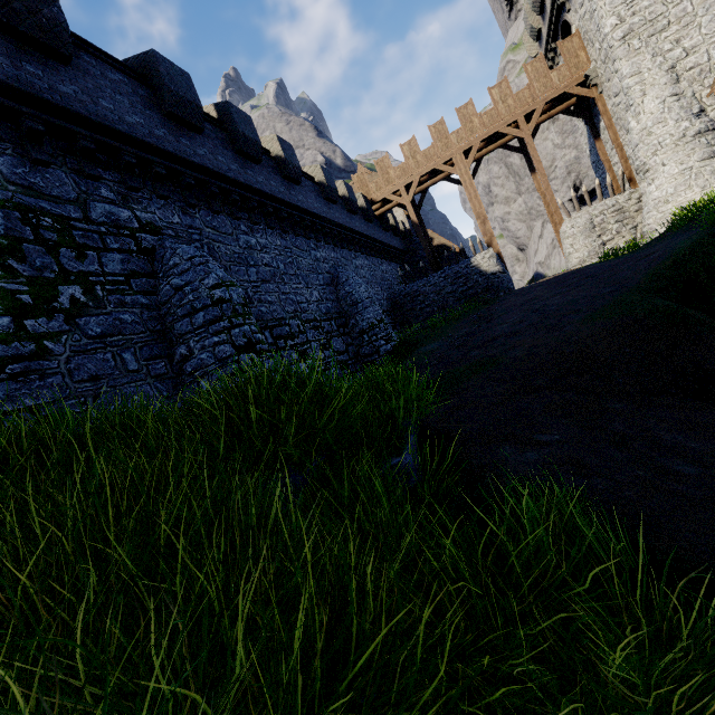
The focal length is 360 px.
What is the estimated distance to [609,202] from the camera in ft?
66.6

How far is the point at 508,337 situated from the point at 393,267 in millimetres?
20620

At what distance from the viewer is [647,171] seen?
1781 centimetres

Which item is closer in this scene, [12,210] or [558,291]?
[12,210]

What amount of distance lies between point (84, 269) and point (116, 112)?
4.63m

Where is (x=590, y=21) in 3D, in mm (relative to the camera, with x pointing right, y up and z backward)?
(11911, 17167, -18281)

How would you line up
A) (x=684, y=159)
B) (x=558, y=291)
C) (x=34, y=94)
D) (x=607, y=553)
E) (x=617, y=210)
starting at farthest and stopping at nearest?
(x=617, y=210), (x=684, y=159), (x=558, y=291), (x=34, y=94), (x=607, y=553)

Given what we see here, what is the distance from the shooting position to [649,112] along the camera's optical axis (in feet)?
55.5

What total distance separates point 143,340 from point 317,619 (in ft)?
27.3

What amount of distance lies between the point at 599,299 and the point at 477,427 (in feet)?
22.6

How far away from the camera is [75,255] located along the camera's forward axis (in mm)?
7449

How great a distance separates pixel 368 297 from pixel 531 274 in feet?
151

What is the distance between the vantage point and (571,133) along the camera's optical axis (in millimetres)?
42250

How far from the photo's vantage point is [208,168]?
1148 cm

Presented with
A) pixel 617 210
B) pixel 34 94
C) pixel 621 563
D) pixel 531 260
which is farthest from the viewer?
pixel 531 260

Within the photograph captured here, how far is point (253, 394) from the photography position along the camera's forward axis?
3.51 metres

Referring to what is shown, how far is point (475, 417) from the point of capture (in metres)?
6.40

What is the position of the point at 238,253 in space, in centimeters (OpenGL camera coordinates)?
(-408, 358, -1225)

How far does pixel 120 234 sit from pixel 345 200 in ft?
52.8

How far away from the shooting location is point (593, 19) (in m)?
17.9

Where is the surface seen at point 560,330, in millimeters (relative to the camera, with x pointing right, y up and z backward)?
(5100, 688, -8992)

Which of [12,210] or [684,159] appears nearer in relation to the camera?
[12,210]

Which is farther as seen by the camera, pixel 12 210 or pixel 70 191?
pixel 70 191
